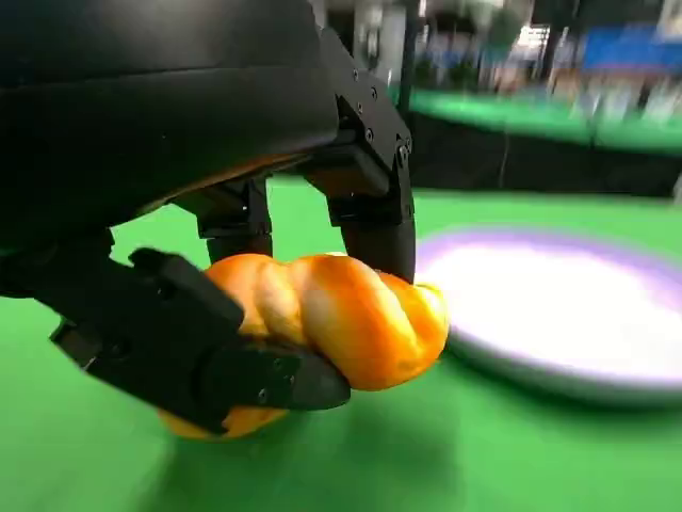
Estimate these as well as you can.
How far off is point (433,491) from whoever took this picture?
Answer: approx. 5.6 inches
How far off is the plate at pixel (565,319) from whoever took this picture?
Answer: approx. 9.6 inches
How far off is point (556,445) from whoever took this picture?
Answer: approx. 6.4 inches
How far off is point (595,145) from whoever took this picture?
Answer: approx. 35.0 inches
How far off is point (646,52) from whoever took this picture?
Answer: approx. 40.1 inches
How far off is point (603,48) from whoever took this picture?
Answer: approx. 41.6 inches
